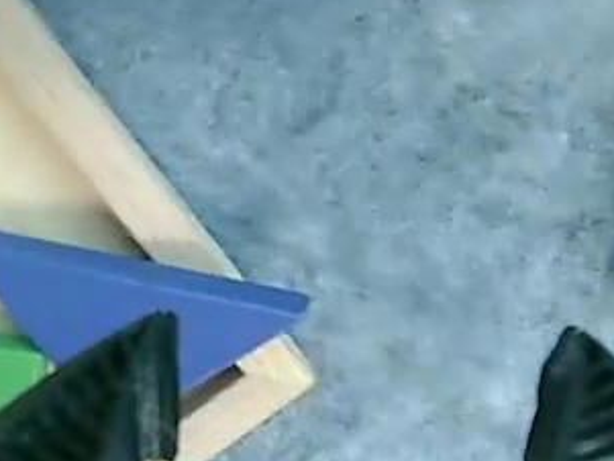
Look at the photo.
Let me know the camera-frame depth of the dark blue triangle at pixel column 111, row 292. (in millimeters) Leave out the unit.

167

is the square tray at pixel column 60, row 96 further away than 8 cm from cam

yes

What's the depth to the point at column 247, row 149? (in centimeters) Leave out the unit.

17.6

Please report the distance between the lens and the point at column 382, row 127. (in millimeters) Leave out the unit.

177

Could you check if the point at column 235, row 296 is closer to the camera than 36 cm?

yes

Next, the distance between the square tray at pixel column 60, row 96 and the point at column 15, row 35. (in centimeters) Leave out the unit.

1.3

